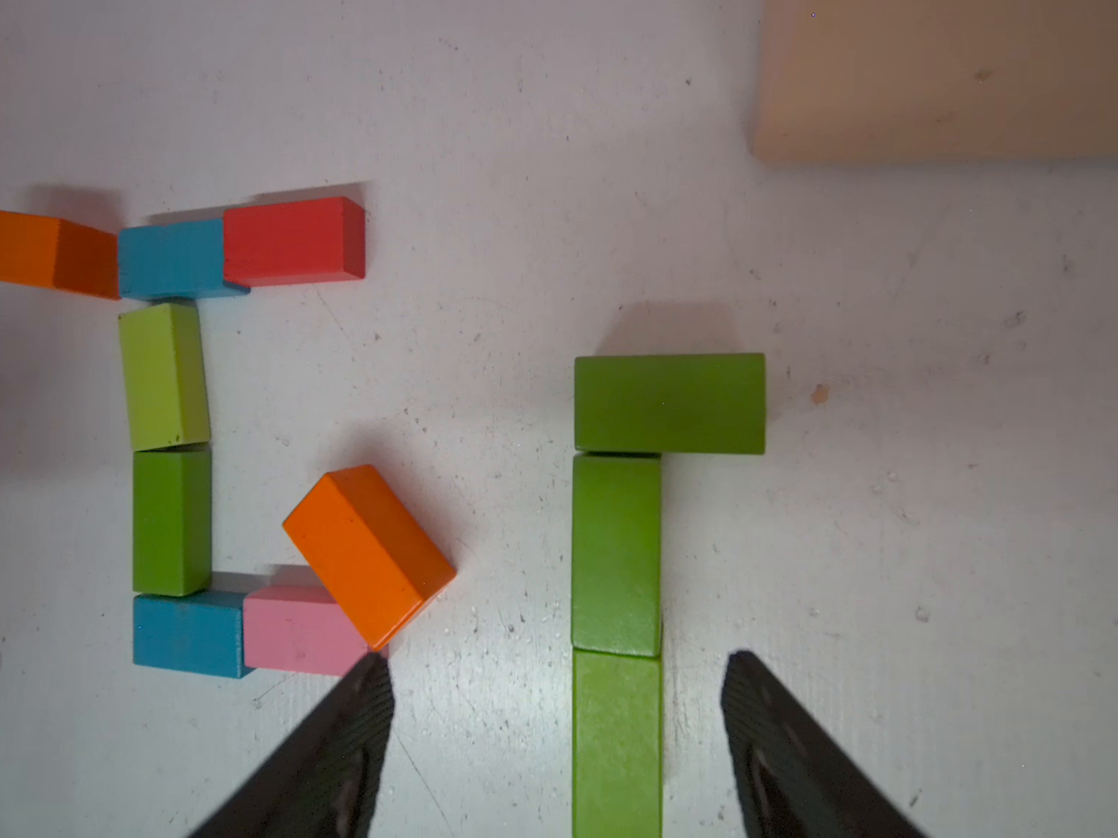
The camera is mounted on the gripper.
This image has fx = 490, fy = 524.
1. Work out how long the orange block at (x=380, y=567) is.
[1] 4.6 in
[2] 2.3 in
2
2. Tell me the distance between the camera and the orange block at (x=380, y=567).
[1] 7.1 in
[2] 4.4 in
1
